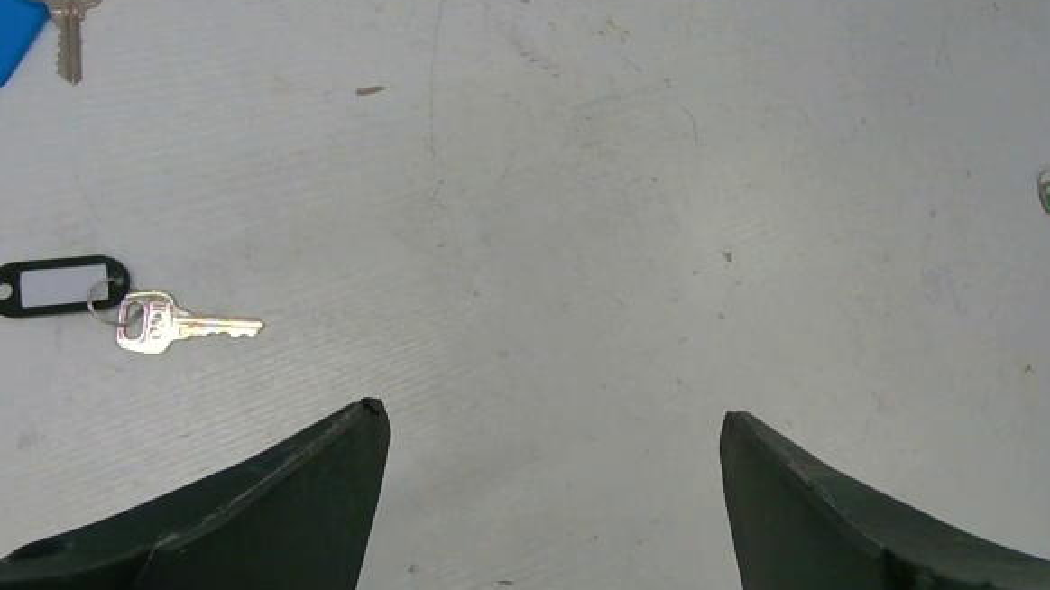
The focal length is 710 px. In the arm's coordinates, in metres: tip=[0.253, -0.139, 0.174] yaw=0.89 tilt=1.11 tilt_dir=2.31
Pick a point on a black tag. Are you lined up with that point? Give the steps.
Black tag: at (105, 269)
Spot straight below the gripper: (459, 455)
Offset right in the image ≈ -0.141 m
Offset up in the image ≈ 0.068 m
Image right, in the arm's axes = (cos(yaw), sin(yaw)) = (cos(0.89), sin(0.89)) = (0.629, 0.777)
Image up, in the arm's axes = (-sin(yaw), cos(yaw)) = (-0.777, 0.629)
Move = offset right · image right + offset up · image up = -0.141 · (0.629, 0.777) + 0.068 · (-0.777, 0.629) = (-0.142, -0.067) m
New position = tip + move = (0.253, -0.139) + (-0.142, -0.067) = (0.111, -0.206) m
Distance to move = √((-0.142)² + (-0.067)²) = 0.157 m
Lined up (within 0.02 m)? 0.157 ≥ 0.02, so no
